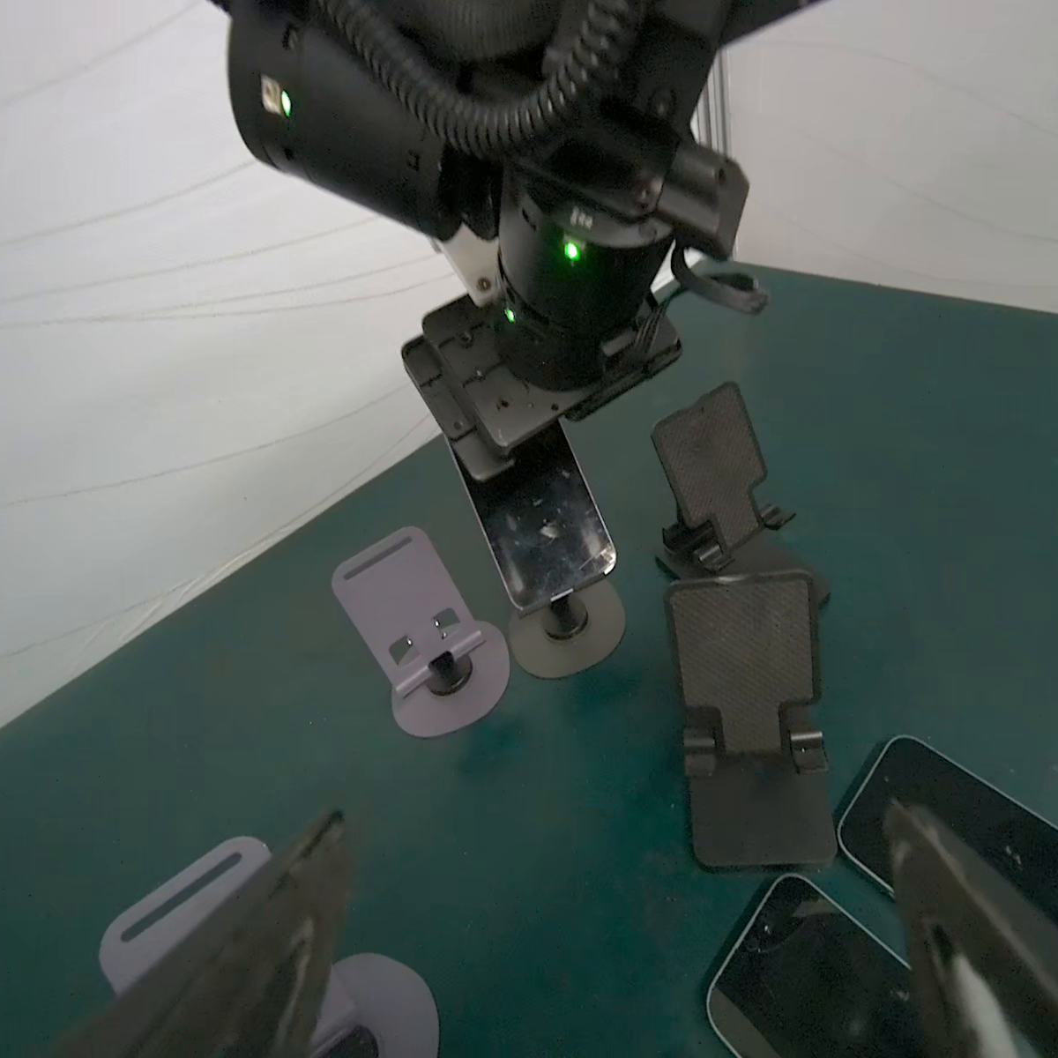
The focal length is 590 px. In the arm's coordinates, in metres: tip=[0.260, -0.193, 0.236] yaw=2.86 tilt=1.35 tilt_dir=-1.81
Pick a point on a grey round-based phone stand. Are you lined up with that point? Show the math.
Grey round-based phone stand: pixel (566, 637)
Spot straight below the gripper: below the image
Offset right in the image ≈ -0.074 m
Offset up in the image ≈ 0.223 m
Image right, in the arm's axes = (cos(yaw), sin(yaw)) = (cos(2.86), sin(2.86)) = (-0.961, 0.278)
Image up, in the arm's axes = (-sin(yaw), cos(yaw)) = (-0.278, -0.961)
Move = offset right × image right + offset up × image up = -0.074 × (-0.961, 0.278) + 0.223 × (-0.278, -0.961) = (0.009, -0.235) m
Goal = tip + move = (0.260, -0.193) + (0.009, -0.235) = (0.269, -0.428) m
Length of the move = √(0.009² + (-0.235)²) = 0.235 m
Lined up (within 0.02 m)? 0.235 ≥ 0.02, so no
